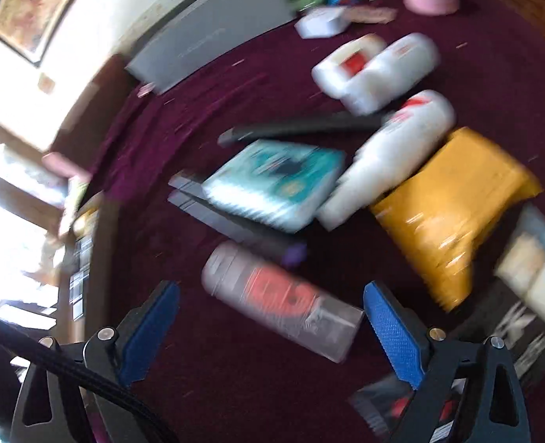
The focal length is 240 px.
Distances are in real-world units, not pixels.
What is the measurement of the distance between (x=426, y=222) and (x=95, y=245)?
1.116 feet

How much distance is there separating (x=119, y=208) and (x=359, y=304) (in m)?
0.34

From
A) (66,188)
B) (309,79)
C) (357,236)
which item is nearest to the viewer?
(357,236)

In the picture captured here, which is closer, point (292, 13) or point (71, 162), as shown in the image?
point (292, 13)

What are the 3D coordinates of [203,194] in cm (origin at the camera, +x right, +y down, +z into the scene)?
(-5.5, -2.1, 18.7)

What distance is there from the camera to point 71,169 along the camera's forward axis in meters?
1.03

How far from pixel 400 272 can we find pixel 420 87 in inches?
5.44

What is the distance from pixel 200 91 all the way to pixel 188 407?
1.224ft

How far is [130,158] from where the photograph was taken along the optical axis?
13.89 inches

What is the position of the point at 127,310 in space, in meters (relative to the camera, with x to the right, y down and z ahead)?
(-0.159, 0.099, 0.220)

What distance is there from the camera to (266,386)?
12.4 cm

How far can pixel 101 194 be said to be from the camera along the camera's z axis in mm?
282

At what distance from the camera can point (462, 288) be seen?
8.0 centimetres

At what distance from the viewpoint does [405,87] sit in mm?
130

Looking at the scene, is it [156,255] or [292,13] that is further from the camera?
[292,13]

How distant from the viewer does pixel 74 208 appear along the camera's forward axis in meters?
1.72

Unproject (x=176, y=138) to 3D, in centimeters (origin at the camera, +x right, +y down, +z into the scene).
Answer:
(-12.4, -10.7, 28.4)

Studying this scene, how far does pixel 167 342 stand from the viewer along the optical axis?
175 mm

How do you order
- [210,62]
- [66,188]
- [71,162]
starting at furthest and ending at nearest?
[66,188]
[71,162]
[210,62]

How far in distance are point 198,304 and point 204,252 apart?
42 millimetres

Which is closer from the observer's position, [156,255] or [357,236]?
[357,236]

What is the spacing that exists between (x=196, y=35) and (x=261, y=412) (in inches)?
17.56

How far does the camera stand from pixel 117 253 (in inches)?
10.61
